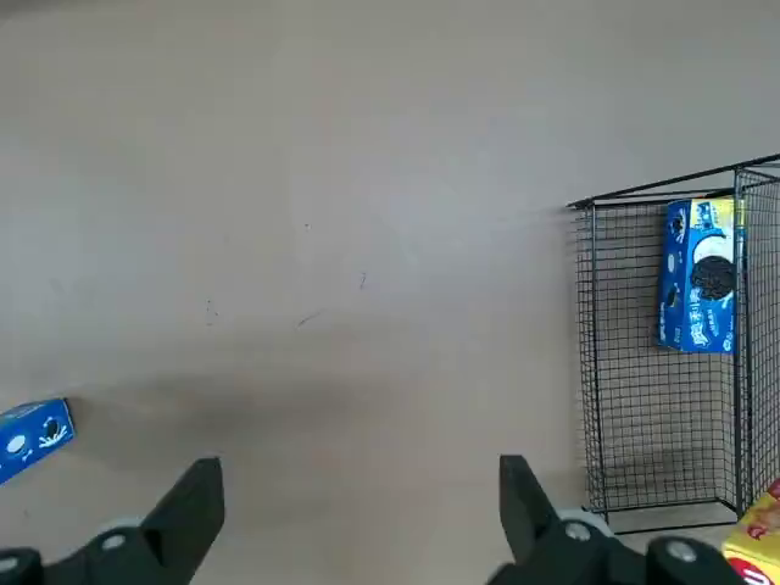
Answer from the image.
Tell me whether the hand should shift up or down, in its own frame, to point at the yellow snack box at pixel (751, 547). Move down.
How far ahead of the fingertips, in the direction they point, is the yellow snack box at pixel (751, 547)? The yellow snack box at pixel (751, 547): 17.5 cm.
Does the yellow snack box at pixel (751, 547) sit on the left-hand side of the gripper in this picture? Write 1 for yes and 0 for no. 0
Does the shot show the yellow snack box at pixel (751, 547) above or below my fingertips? In the shot, the yellow snack box at pixel (751, 547) is below the fingertips.
